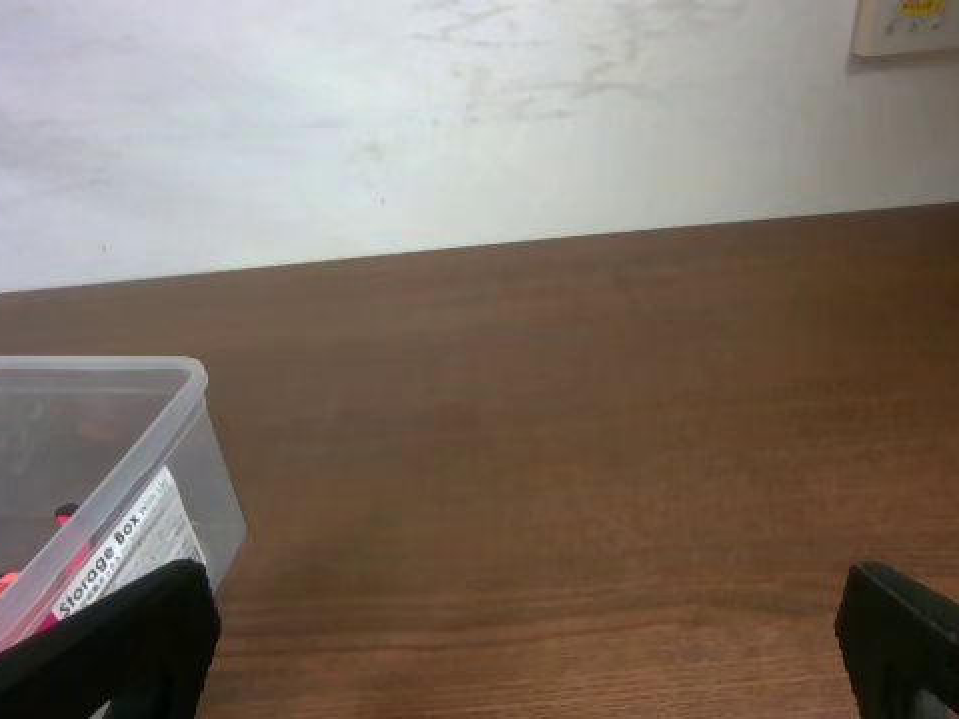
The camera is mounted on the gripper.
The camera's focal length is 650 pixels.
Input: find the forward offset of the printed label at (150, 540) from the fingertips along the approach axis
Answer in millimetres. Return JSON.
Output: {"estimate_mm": 124}
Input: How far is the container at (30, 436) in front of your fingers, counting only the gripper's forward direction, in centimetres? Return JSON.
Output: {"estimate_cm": 20.6}
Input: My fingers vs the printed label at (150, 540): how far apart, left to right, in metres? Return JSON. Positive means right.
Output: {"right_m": -0.145}
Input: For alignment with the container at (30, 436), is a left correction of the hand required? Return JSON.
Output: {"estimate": true}
